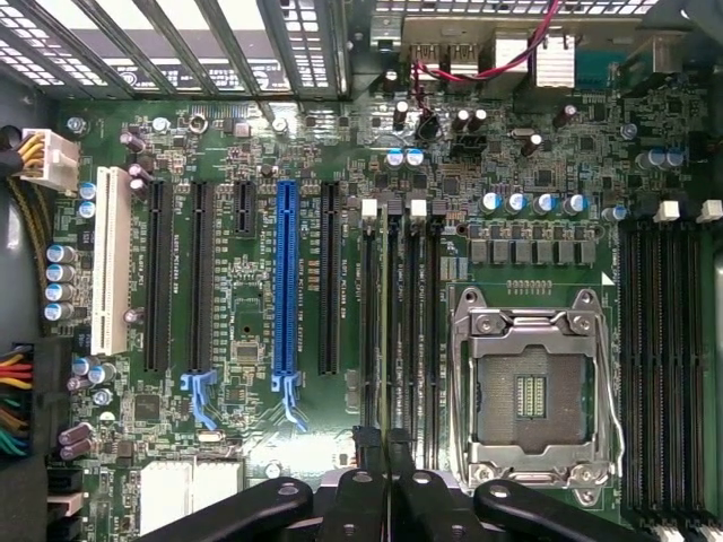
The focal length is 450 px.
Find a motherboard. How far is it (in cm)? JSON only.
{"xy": [322, 271], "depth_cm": 21.3}
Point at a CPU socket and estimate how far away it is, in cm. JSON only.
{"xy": [533, 417], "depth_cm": 20.9}
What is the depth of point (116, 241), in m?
0.204
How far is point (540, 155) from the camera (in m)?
0.217
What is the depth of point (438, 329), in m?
0.212
